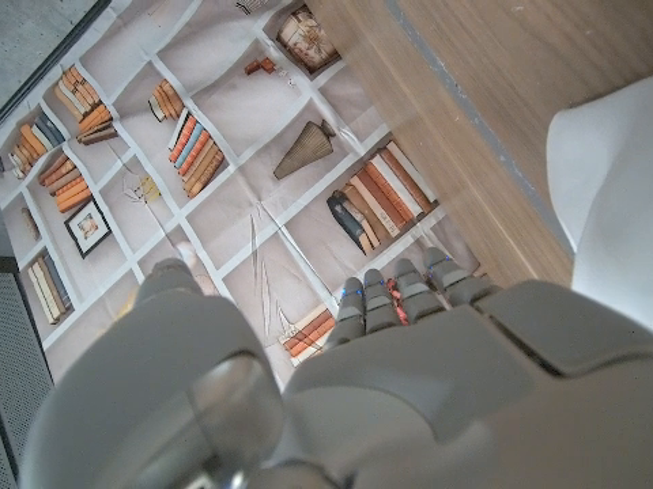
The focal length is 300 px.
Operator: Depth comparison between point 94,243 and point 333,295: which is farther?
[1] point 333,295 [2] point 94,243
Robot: [2]
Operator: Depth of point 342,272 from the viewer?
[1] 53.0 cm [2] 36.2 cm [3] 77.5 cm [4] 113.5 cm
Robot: [1]
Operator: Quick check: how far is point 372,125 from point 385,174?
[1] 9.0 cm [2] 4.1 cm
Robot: [1]
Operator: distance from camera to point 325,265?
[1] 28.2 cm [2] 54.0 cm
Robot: [2]
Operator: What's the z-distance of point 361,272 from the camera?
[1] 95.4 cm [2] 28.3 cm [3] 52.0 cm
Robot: [3]
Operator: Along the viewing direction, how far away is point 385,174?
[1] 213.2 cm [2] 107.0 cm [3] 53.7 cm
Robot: [3]
